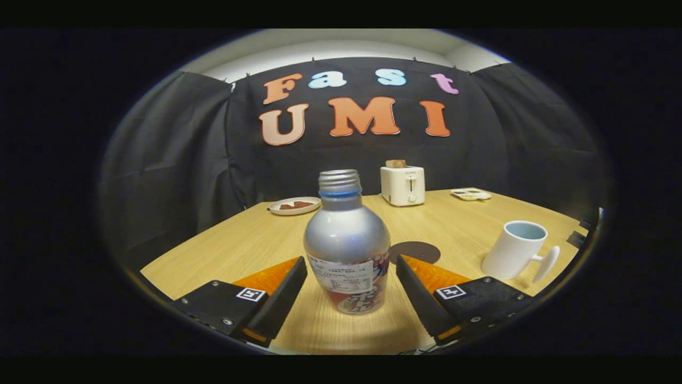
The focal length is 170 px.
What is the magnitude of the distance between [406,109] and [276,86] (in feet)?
2.051

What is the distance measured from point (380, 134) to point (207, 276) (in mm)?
756

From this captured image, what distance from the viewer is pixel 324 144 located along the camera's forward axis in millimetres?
701

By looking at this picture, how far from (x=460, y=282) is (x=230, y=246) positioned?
0.405 metres

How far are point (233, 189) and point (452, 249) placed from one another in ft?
2.984

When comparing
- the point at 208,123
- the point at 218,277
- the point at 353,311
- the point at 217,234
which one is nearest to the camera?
the point at 353,311

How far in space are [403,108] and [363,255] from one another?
743 mm

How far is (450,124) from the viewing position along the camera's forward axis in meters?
0.600

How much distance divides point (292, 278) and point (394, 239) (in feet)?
0.747

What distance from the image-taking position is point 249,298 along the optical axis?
6.7 cm

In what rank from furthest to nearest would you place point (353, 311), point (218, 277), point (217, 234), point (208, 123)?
point (208, 123) > point (217, 234) > point (218, 277) > point (353, 311)

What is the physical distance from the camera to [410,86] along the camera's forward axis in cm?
58.3

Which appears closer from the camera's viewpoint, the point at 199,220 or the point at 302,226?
the point at 302,226

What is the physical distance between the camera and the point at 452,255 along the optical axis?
0.703 ft

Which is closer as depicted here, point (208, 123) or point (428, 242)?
point (428, 242)

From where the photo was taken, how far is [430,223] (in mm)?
346

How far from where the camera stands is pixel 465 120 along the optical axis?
578 millimetres

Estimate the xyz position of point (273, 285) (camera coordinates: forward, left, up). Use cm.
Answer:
(9.5, 4.6, -6.5)

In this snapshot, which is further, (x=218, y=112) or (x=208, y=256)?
(x=218, y=112)

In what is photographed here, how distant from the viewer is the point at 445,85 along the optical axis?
1.796ft

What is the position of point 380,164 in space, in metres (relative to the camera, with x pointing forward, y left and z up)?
(0.702, -0.150, 0.167)

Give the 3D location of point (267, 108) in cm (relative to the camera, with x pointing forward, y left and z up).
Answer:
(66.7, 36.6, 49.4)

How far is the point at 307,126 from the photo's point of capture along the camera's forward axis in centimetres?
68.3
